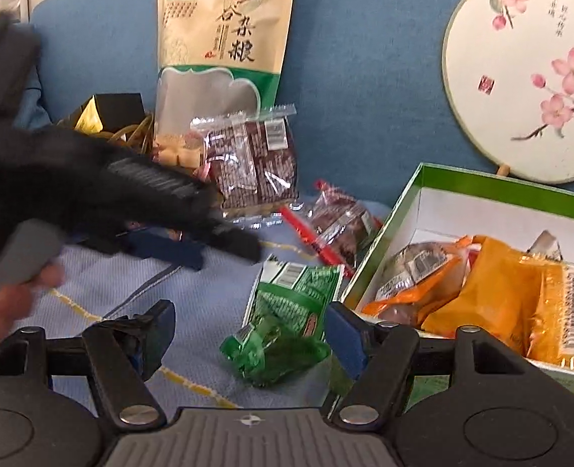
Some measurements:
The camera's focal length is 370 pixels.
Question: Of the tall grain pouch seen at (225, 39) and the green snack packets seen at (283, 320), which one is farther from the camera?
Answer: Of the two, the green snack packets seen at (283, 320) and the tall grain pouch seen at (225, 39), the farther is the tall grain pouch.

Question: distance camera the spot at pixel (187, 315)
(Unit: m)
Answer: The spot at pixel (187, 315) lies at roughly 0.245 metres from the camera.

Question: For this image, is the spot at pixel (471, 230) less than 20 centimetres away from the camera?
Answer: no

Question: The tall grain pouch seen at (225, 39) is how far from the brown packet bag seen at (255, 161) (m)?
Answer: The Euclidean distance from the brown packet bag seen at (255, 161) to the tall grain pouch seen at (225, 39) measures 0.139 metres.

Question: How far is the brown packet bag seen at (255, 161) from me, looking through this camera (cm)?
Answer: Measured from the camera, the brown packet bag seen at (255, 161) is 34.4 centimetres away.

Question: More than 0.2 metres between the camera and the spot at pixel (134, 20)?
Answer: yes

